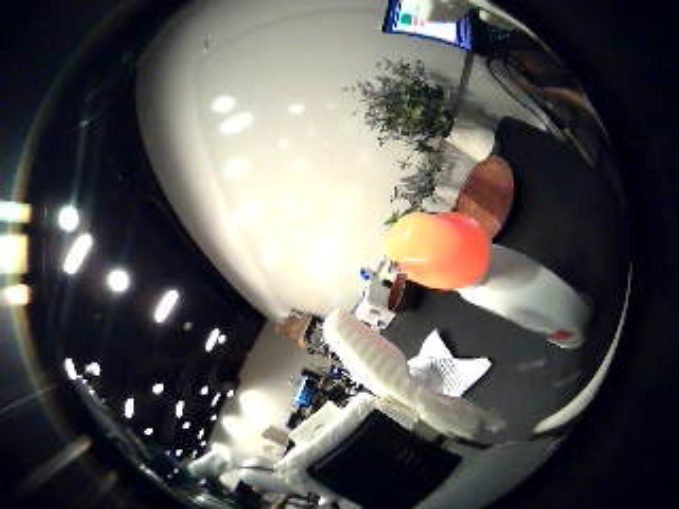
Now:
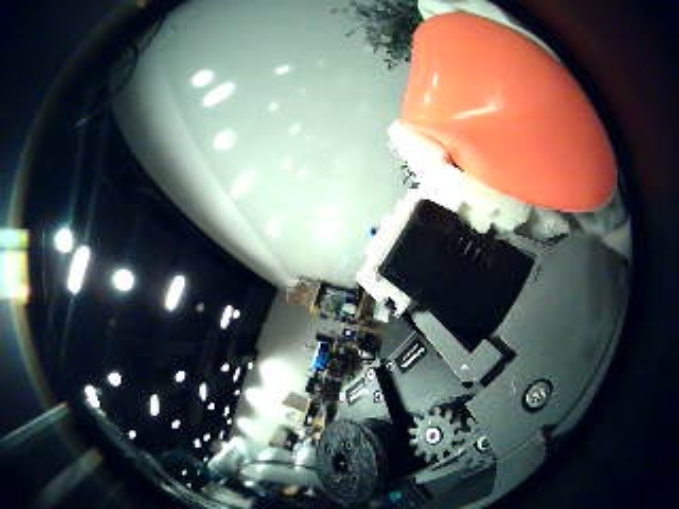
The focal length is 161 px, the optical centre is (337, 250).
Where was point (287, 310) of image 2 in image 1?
[274, 343]
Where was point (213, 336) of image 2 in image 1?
[196, 357]
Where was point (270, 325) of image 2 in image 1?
[255, 355]
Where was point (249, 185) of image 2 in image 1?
[255, 218]
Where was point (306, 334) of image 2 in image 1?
[292, 368]
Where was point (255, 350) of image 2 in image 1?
[237, 379]
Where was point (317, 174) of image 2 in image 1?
[317, 218]
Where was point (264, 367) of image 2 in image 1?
[244, 397]
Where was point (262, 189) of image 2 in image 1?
[267, 224]
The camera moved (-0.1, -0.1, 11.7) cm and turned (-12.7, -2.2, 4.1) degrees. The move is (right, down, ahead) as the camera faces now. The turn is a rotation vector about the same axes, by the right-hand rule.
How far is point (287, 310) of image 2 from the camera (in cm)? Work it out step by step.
Same point in image 1: (274, 343)
Lens distortion: too large to triangulate
Estimated depth ≈ 621.0 cm
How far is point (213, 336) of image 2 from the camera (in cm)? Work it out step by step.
Same point in image 1: (196, 357)
Lens distortion: too large to triangulate
Estimated depth ≈ 328.1 cm
